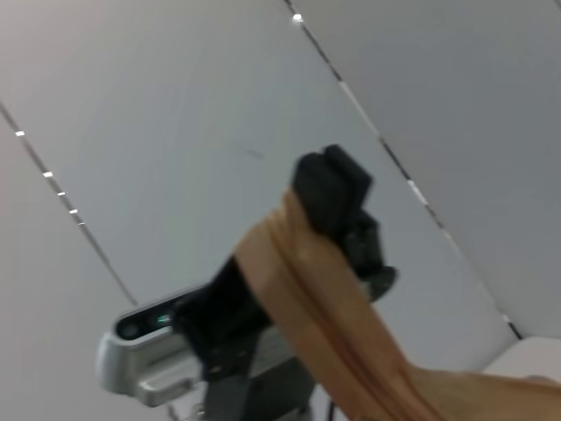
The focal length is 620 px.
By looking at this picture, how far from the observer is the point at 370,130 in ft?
2.858

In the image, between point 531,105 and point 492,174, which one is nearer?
point 531,105

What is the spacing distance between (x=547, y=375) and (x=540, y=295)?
0.097m

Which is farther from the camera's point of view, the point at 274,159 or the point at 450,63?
the point at 274,159

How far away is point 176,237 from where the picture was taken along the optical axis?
0.807 metres

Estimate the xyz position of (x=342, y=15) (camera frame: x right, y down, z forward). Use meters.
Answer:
(0.079, -0.246, 0.790)

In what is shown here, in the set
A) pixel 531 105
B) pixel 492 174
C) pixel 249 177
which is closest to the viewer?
pixel 531 105

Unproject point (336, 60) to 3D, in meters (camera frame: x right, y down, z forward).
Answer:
(0.078, -0.207, 0.859)

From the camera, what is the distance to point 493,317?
2.863 feet

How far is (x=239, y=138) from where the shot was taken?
0.837m

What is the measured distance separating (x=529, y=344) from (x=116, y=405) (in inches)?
21.06

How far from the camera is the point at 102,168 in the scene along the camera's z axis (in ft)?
2.627

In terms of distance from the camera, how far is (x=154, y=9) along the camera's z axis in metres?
0.836

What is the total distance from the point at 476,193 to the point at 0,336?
23.58 inches

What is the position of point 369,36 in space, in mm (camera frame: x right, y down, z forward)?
(110, -214, 768)

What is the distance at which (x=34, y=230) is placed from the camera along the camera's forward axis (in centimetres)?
77.7

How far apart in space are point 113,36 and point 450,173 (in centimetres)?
47.0

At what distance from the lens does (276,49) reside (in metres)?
0.859

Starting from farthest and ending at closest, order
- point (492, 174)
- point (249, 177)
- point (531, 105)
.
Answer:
point (249, 177)
point (492, 174)
point (531, 105)

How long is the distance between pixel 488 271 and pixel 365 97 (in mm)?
287

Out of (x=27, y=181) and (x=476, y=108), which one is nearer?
(x=476, y=108)

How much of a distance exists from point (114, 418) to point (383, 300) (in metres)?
0.373

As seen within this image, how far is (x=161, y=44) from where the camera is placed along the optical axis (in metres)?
0.832
